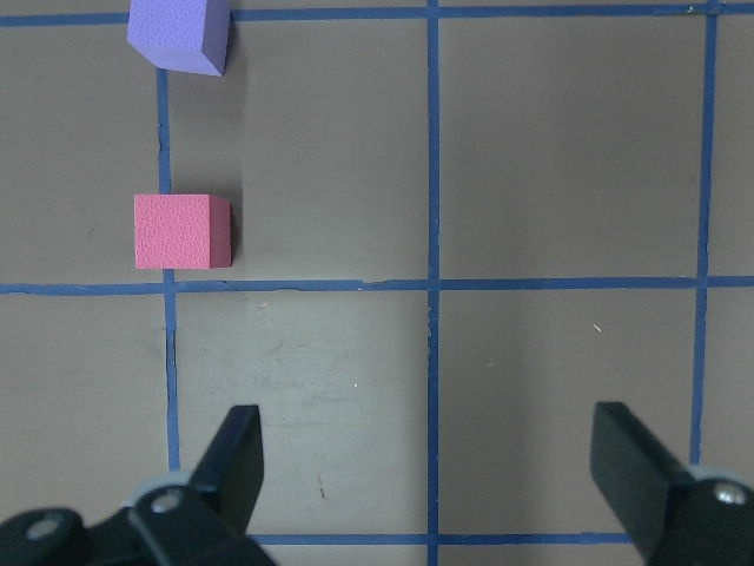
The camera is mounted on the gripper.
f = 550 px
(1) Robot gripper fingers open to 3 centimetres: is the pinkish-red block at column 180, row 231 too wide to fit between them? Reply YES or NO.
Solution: YES
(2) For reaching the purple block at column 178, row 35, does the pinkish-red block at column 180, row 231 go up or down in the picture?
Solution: up
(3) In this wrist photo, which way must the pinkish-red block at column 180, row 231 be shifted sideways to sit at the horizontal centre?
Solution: right
